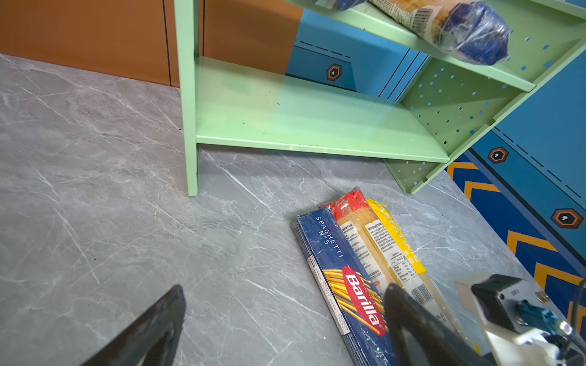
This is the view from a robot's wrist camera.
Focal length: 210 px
Q1. Assess if the surface at (424, 48) is at a larger distance from the camera than the surface at (486, 79). Reply YES or NO.
A1. NO

Q2. Of the surface at (184, 270) and the surface at (381, 252), which is a longer way from the camera?
A2. The surface at (381, 252), by depth.

Q3. depth from camera for the surface at (220, 58)
A3. Around 19.2 inches.

